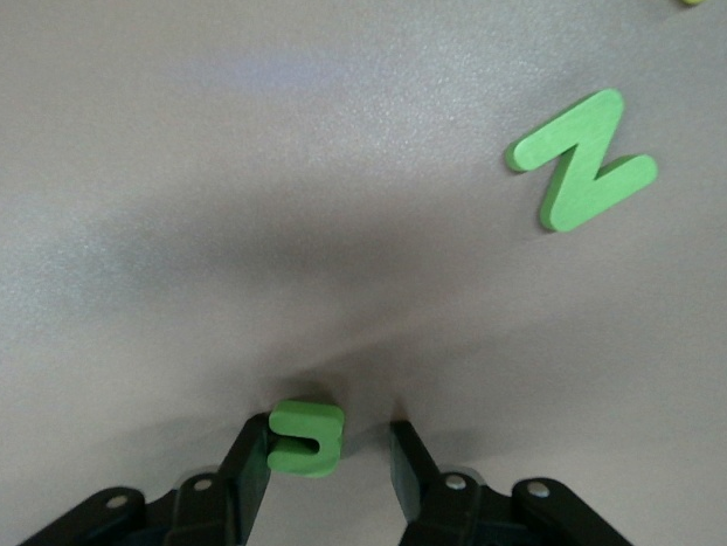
distance camera point (x=124, y=117) Depth: 134 mm.
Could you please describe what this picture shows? Two green letter-shaped pieces lie on a plain greyish surface, one of them between the black fingers of a gripper, with a bit of something yellowish at the top right edge.
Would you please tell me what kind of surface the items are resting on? A plain, smooth greyish surface
From this vantage point, how far off is the small green letter at (x=303, y=437)? Its depth is about 152 mm.
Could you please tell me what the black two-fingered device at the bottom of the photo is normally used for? It is normally used for grasping and picking up objects.
Quick sanity check: point (x=660, y=284) more than 200 mm out from the camera? Nope
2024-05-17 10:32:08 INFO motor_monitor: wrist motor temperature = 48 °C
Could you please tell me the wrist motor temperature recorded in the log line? 48 °C
